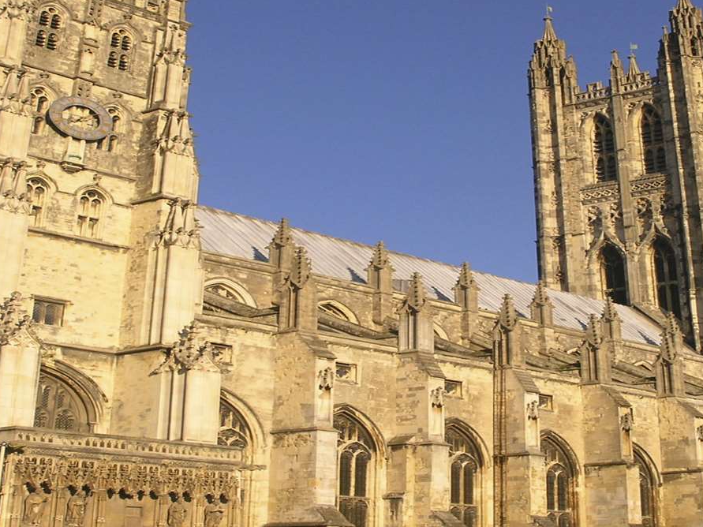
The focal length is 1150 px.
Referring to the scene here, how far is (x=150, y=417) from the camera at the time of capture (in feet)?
106

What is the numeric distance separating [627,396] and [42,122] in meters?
27.6

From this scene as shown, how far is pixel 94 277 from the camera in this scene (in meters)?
34.4

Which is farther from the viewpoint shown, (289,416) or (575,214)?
(575,214)

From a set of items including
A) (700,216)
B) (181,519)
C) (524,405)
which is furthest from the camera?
(700,216)

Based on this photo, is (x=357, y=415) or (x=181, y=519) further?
(x=357, y=415)

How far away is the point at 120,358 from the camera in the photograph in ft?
111

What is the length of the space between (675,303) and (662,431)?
2136 cm

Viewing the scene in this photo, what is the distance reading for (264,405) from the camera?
119 feet

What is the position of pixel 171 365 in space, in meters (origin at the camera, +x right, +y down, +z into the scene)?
(-5.12, 2.92, 32.53)

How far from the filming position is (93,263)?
1362 inches

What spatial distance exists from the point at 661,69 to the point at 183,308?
49.8 meters

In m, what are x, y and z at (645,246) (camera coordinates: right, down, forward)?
(17.46, -1.03, 72.13)

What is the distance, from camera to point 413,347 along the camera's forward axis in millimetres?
40881

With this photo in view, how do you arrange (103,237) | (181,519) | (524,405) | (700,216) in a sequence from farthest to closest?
(700,216)
(524,405)
(103,237)
(181,519)

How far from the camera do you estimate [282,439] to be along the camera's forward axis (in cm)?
3559

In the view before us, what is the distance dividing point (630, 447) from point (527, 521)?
7.36 metres

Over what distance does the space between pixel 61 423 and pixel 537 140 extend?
169 ft

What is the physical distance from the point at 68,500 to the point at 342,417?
13.0m

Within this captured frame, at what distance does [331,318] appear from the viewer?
41367mm

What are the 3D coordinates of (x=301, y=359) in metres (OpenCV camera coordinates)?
(-1.61, 3.01, 36.31)

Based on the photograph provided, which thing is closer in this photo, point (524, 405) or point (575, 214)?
point (524, 405)

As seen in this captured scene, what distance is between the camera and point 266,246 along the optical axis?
49.9 meters
